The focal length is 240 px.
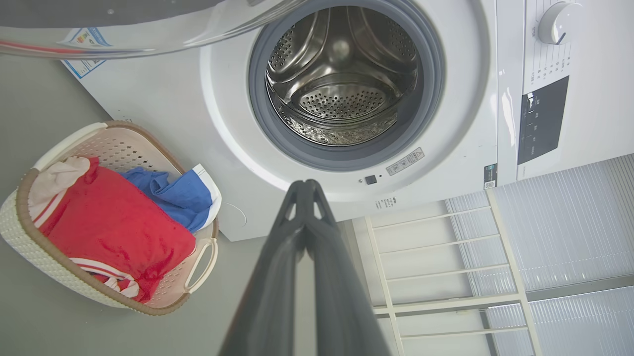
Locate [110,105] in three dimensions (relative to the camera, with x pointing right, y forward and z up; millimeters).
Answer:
(-412, 473, 132)

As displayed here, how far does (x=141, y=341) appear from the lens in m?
0.460

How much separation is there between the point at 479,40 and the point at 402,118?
17.2 centimetres

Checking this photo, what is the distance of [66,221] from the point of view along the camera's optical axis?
35.7 cm

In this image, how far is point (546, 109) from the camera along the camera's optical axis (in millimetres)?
423

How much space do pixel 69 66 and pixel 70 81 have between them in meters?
0.040

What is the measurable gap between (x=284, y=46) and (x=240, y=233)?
580 mm

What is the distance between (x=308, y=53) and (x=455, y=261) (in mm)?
1775

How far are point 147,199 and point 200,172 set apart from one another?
4.40 inches

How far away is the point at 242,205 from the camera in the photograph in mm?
623

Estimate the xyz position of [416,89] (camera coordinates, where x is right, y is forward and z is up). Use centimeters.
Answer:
(18.1, 43.2, 14.6)

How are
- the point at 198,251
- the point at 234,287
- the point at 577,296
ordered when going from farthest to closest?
the point at 577,296
the point at 234,287
the point at 198,251

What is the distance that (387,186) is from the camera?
0.555m

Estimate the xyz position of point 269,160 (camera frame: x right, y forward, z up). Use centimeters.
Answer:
(-10.2, 54.1, 2.3)

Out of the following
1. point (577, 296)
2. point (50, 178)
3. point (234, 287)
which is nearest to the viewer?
point (50, 178)

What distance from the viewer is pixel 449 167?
1.611 feet

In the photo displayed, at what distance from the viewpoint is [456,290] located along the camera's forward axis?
5.592 ft

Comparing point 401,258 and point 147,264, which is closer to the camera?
point 147,264

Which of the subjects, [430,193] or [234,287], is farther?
[234,287]

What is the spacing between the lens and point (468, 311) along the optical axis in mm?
1645

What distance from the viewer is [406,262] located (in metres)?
1.878

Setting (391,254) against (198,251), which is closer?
(198,251)

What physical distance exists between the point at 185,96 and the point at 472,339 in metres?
2.194
